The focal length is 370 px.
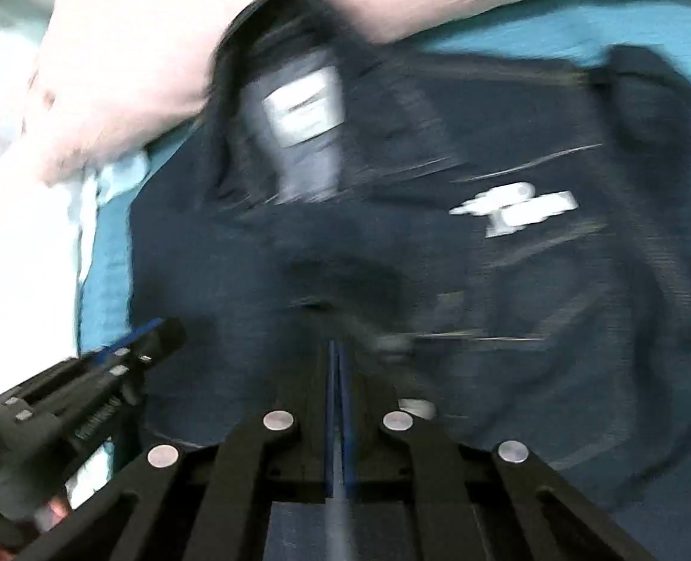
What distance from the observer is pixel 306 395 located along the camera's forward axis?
0.095 meters

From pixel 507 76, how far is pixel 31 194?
562 millimetres

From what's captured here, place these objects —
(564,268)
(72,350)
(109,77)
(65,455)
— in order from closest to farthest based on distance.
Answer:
(65,455) < (564,268) < (109,77) < (72,350)

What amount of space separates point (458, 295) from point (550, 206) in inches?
2.98

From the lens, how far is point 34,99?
270 millimetres

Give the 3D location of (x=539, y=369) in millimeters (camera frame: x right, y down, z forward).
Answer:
(107, 49, 182)

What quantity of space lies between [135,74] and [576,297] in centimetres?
37.6

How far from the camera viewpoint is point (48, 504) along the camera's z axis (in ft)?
0.272

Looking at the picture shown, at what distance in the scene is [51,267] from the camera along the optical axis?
1.198ft

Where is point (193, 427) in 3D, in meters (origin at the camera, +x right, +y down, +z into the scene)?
(-0.119, 0.119, 0.264)

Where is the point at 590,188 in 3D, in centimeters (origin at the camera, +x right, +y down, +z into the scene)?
(14.1, -5.0, 17.5)

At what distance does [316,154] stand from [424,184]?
0.085 meters

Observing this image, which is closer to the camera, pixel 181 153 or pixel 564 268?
pixel 564 268

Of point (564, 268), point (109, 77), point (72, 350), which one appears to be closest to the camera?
point (564, 268)

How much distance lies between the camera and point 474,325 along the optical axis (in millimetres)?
202

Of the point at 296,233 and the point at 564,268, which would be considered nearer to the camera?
the point at 564,268

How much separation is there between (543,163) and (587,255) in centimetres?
6.3

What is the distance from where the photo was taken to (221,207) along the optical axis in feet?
0.953

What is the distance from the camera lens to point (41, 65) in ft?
0.818

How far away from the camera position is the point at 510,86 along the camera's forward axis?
214mm

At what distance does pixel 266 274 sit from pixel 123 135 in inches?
9.51

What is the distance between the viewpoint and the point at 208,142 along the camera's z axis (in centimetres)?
27.9

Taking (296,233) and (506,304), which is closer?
(506,304)
